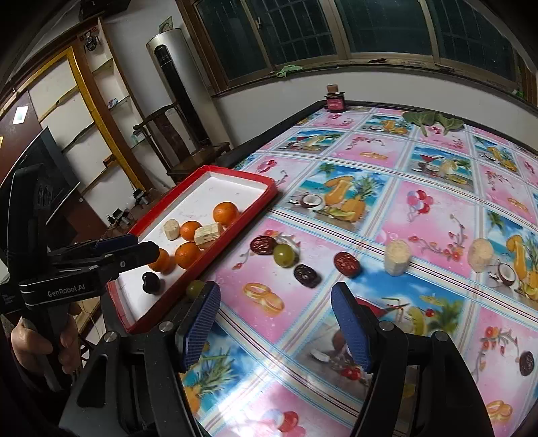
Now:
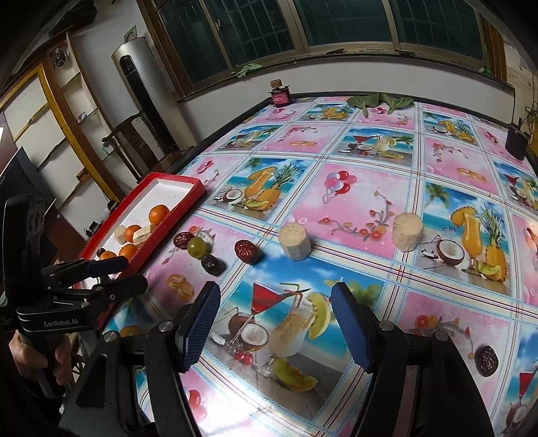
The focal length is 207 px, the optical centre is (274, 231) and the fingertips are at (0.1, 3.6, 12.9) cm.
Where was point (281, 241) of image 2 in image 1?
[389, 256]
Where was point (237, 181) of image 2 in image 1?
[313, 186]
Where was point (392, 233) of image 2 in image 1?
[468, 255]
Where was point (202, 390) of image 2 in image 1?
[301, 411]
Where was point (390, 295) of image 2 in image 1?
[469, 310]
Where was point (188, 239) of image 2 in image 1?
[273, 246]
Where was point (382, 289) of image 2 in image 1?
[463, 304]
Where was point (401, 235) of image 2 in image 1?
[478, 258]
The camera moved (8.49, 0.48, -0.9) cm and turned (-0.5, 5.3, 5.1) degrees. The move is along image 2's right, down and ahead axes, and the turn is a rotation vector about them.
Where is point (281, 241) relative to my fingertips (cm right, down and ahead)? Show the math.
Match in image 1: (389, 256)
Lens distortion: too large to triangulate
Depth: about 18.4 cm
Right of the camera = (x - centre x) * depth / focal length = (281 - 274) * 18.4 / 207 = 0.6 cm
Down from the camera = (y - centre y) * depth / focal length = (241 - 231) * 18.4 / 207 = 0.9 cm
From the fingertips = (right, down, depth) - fingertips = (0.6, 0.9, 18.4) - (0.1, 3.6, 12.9) = (0.5, -2.7, 5.5) cm
Between the fingers? no
